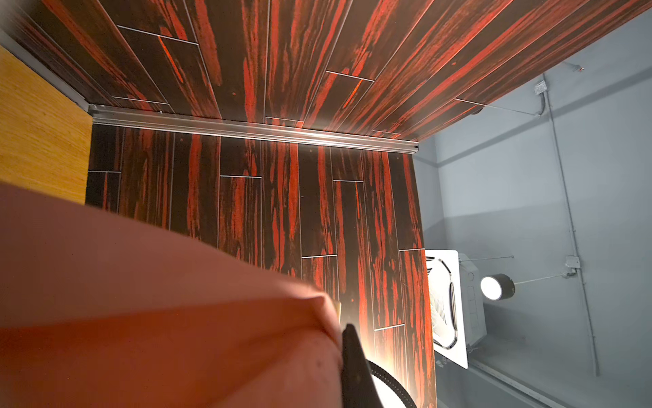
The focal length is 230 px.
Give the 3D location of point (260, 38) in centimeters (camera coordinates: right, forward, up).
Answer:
(-12.6, 38.2, 26.4)

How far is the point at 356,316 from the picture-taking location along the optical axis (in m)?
0.72

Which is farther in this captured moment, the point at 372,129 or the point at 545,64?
the point at 372,129

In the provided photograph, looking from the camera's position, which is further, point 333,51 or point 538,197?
point 538,197

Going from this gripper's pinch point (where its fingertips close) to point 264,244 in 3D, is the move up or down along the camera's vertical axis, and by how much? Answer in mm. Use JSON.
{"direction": "down", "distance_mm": 48}

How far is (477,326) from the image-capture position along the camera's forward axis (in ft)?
7.11

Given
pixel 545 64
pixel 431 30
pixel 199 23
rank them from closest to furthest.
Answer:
pixel 199 23
pixel 431 30
pixel 545 64

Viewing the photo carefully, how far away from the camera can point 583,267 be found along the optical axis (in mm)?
1962

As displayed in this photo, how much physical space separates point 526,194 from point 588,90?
0.92 m

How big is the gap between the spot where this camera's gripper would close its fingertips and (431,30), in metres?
0.46

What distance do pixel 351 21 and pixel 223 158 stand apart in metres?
0.48

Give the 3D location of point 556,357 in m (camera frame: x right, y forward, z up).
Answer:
(2.068, 2.150, -1.308)

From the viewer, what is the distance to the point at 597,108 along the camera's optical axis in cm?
183.9

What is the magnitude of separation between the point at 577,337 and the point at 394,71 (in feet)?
9.36

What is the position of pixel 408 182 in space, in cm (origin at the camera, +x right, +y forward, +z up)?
(26.9, 85.2, 9.1)

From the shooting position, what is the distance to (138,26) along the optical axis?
0.35 meters

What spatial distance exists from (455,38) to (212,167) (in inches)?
24.77

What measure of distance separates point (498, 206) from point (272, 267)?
279.1 cm

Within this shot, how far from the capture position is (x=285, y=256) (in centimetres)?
67.3

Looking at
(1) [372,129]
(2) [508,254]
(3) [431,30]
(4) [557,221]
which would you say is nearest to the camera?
(3) [431,30]

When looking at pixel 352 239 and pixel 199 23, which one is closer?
pixel 199 23

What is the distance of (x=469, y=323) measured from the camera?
212.5 centimetres

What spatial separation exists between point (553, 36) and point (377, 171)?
19.77 inches

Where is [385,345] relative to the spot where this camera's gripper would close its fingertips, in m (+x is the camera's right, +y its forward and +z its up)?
(0.159, 0.641, -0.360)

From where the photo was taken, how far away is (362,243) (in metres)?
0.76

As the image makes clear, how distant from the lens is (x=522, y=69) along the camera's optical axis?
47.7 centimetres

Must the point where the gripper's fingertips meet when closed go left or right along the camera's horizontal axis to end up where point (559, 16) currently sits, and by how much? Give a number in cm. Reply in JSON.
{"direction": "right", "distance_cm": 35.2}
